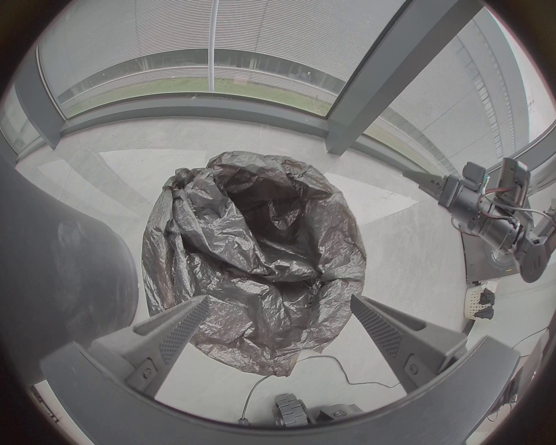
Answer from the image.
Say the depth of pixel (239, 195).
A: 142.6 cm B: 20.0 cm C: 74.1 cm D: 38.5 cm
B
In this image, is pixel (264, 219) over 36 cm away from the camera?
A: No B: Yes
A
Looking from the camera, how much further away is pixel (228, 193) than pixel (159, 247)?
A: 7.2 cm B: 13.9 cm
A
How far is pixel (178, 229) from where the picture was taken?
A: 27.0 cm B: 12.3 cm
B
